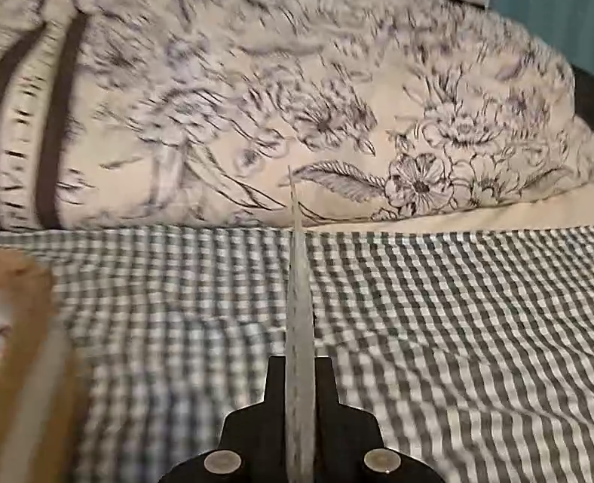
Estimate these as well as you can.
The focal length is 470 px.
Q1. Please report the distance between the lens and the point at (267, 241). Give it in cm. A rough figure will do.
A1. I'd estimate 55 cm.

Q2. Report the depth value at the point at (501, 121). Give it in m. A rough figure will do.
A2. The depth is 0.65 m.

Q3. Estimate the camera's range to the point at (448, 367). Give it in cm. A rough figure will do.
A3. Roughly 41 cm from the viewpoint.

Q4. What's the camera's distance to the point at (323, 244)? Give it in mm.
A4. Estimated at 554 mm.

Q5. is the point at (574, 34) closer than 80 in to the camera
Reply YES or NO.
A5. YES

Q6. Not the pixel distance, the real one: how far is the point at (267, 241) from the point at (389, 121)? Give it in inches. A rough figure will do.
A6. Best guess: 9 in.

